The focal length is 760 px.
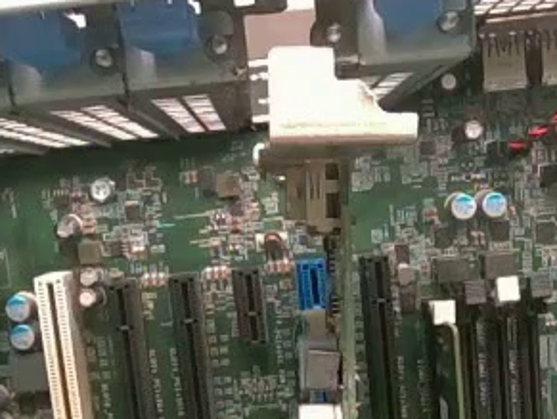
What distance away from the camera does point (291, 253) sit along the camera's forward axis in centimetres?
24.6

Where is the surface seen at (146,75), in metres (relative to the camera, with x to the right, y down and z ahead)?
(-0.023, -0.023, 0.136)

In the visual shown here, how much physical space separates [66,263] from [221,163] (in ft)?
0.196

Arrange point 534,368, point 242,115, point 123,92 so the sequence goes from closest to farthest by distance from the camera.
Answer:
1. point 123,92
2. point 242,115
3. point 534,368

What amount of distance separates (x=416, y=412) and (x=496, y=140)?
0.305ft

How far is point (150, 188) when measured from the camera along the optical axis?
0.803 feet

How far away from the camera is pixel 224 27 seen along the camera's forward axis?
13.6cm

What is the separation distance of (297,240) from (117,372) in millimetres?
73

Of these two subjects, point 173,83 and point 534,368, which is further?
point 534,368

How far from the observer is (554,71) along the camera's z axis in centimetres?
23.0

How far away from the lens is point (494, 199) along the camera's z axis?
0.787 ft

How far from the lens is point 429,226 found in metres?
0.246

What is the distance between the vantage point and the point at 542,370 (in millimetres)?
248

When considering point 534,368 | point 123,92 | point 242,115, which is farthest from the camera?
point 534,368

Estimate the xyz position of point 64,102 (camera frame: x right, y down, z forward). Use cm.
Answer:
(-3.9, -1.9, 13.9)

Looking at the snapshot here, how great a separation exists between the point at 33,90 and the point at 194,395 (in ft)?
0.436

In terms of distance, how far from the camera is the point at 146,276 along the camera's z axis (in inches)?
9.63

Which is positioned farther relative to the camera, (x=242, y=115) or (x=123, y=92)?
(x=242, y=115)

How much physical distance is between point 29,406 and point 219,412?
2.48 inches

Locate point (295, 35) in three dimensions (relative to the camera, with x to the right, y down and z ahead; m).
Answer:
(0.003, -0.030, 0.137)

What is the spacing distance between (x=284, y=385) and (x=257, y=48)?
13.9cm

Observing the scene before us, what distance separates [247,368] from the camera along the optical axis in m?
0.246
